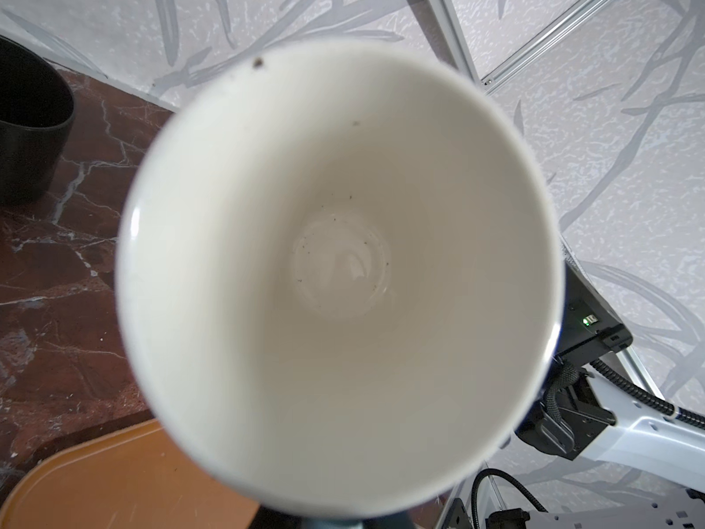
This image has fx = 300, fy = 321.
Query: Say the depth of point 135,35. [centimeters] Just the number.
Result: 37.9
Query: If I'm looking through this camera, how far away is point 582,57? [centimeters] Just the number.
Result: 68.7
Query: What depth would a depth sensor at the camera report for point 31,226? [centimeters] Just the number.
Result: 24.9
Query: whether point 94,451 is farther from the viewer than point 617,143
True or false?
Result: False
Query: Judging by depth only, is point 62,499 nearer to the viewer than point 601,291? True or false?
Result: True
Query: Estimate, in the real 3D scene, the distance from point 31,226 to point 582,57. [centimeters] Just the number.
Result: 99.0
Query: Between point 94,451 and point 135,35, how far is it? [centimeters] Just the number.
Result: 46.2
